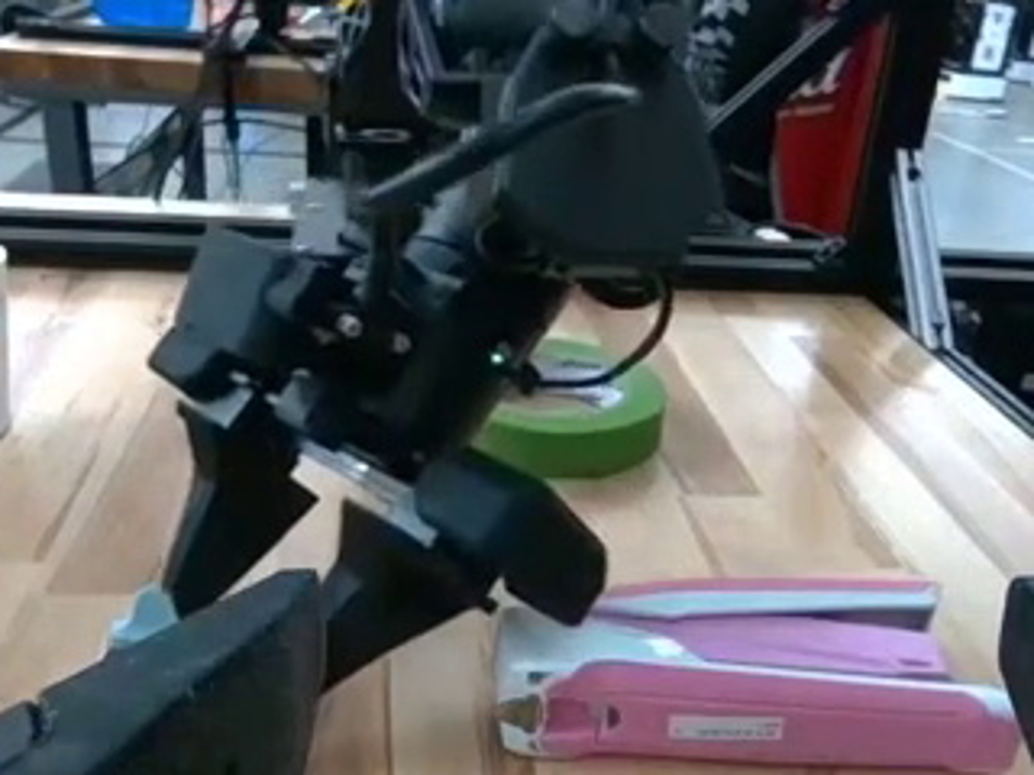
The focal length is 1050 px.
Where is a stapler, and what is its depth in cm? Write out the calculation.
Location: (738, 673)
Opposite edges: (495, 661), (950, 678)
Size in pixels = √((950 - 495)² + (678 - 661)²) = 455 px
Real size ≈ 15.4 cm
Depth = focal length · real size / size in pixels = 1050 · 15.4 / 455 = 35.5 cm
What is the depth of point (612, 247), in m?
0.28
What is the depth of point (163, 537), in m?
0.43
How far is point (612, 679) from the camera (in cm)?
32.7
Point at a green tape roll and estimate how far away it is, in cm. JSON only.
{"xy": [580, 434], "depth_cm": 50.3}
